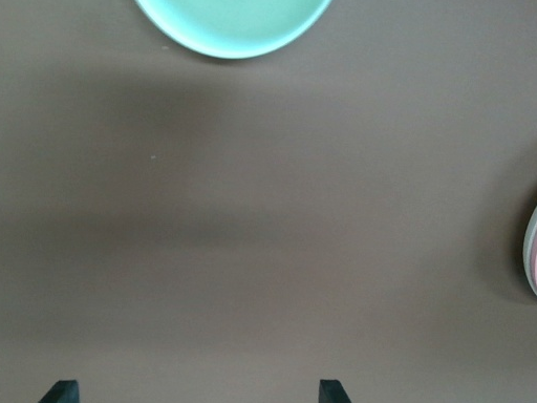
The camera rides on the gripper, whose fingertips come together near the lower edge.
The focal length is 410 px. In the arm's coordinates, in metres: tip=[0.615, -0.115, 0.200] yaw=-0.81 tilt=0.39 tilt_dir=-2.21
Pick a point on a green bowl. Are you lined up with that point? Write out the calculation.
Green bowl: at (223, 18)
Spot straight below the gripper: (196, 199)
Error right in the picture: about 0.026 m
Error up in the picture: about 0.137 m
Picture right, in the arm's axes = (cos(yaw), sin(yaw)) = (cos(-0.81), sin(-0.81)) = (0.689, -0.724)
Picture up, in the arm's axes = (-sin(yaw), cos(yaw)) = (0.724, 0.689)
Move = error right * picture right + error up * picture up = 0.026 * (0.689, -0.724) + 0.137 * (0.724, 0.689) = (0.117, 0.076) m
Goal = tip + move = (0.615, -0.115) + (0.117, 0.076) = (0.732, -0.039) m
Distance to move = sqrt(0.117^2 + 0.076^2) = 0.140 m
Lined up (within 0.02 m)? 0.140 >= 0.02, so no
